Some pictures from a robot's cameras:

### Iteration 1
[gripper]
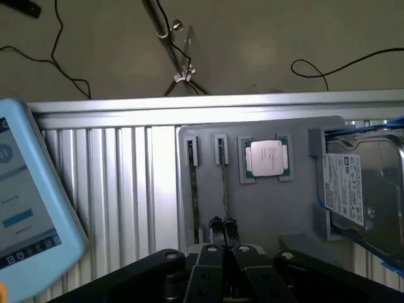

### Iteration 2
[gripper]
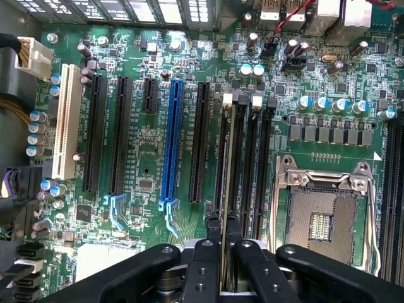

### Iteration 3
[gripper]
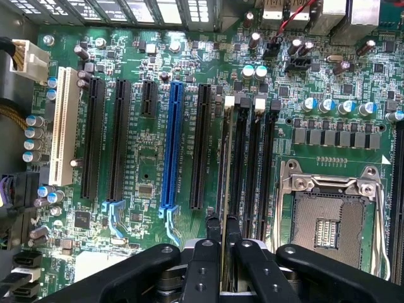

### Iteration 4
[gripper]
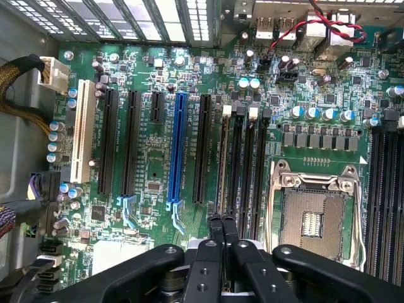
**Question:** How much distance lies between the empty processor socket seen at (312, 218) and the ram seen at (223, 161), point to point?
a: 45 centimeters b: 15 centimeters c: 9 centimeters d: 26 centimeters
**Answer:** c

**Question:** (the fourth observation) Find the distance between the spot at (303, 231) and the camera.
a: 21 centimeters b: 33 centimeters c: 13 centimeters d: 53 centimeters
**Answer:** a

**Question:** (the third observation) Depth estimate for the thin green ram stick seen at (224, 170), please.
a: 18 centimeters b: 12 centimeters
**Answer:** a

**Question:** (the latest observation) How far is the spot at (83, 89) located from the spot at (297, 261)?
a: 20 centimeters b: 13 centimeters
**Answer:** a

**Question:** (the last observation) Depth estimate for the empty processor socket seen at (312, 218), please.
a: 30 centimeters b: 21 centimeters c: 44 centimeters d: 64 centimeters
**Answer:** b

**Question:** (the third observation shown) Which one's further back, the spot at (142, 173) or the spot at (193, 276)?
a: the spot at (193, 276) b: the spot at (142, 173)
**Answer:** b

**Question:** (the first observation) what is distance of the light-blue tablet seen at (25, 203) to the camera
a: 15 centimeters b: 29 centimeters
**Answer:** b

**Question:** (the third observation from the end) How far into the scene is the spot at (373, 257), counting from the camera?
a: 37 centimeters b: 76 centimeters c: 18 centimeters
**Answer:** c

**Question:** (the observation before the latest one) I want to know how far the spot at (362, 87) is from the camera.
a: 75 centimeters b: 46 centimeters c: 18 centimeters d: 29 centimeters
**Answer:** c

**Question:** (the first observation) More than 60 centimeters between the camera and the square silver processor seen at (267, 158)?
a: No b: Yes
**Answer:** a

